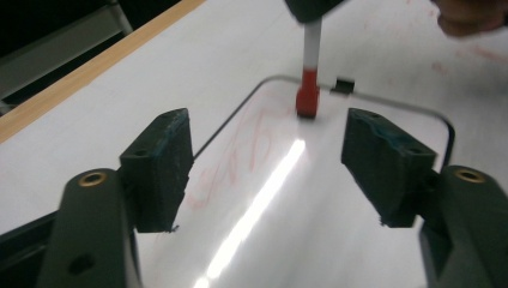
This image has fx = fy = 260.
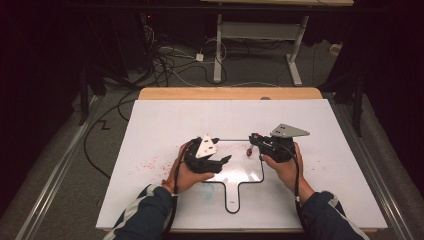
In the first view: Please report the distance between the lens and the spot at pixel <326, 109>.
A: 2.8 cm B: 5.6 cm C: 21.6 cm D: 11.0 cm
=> C: 21.6 cm
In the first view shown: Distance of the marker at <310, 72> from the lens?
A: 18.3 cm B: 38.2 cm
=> A: 18.3 cm
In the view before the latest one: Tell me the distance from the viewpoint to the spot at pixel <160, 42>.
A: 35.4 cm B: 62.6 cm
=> A: 35.4 cm
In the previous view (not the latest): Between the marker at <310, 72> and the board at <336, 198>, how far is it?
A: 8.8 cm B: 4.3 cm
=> A: 8.8 cm
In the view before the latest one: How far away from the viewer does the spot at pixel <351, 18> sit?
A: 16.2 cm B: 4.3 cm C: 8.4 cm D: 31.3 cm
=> D: 31.3 cm
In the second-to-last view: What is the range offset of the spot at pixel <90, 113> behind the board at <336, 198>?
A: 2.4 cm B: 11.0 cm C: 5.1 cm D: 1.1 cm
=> B: 11.0 cm
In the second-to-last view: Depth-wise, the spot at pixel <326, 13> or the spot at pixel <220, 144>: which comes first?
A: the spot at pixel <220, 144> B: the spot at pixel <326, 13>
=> B: the spot at pixel <326, 13>
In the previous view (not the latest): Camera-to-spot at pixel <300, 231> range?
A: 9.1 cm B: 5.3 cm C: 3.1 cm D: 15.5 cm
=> D: 15.5 cm
